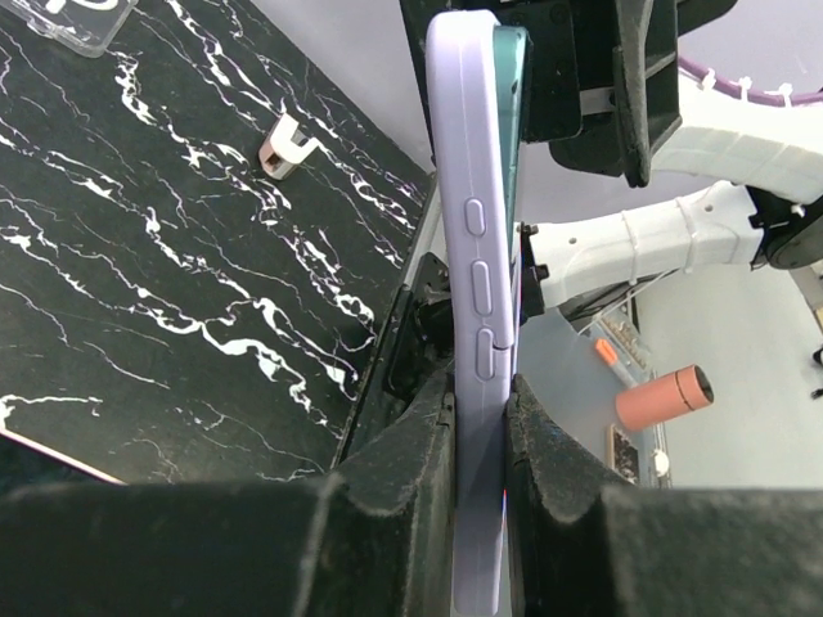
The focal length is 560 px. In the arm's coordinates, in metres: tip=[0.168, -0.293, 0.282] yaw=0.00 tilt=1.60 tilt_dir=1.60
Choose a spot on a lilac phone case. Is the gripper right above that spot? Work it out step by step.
Lilac phone case: pixel (473, 256)
Going straight down, the gripper lands at: (91, 581)
Offset right in the picture ≈ -0.039 m (measured in the arm's xy plane; from this camera angle, the point appears right of the landing spot)
Offset up in the picture ≈ -0.007 m (measured in the arm's xy plane; from this camera angle, the point appears above the landing spot)
Picture right, in the arm's axes = (cos(yaw), sin(yaw)) = (cos(0.00), sin(0.00)) = (1.000, 0.000)
Picture up, in the arm's axes = (-sin(yaw), cos(yaw)) = (0.000, 1.000)
Move = offset right × picture right + offset up × picture up = -0.039 × (1.000, 0.000) + (-0.007) × (0.000, 1.000) = (-0.039, -0.007) m
Target = tip + move = (0.168, -0.293) + (-0.039, -0.007) = (0.129, -0.300) m
Length of the move = √((-0.039)² + (-0.007)²) = 0.040 m
Lined up (within 0.02 m)? 0.040 ≥ 0.02, so no
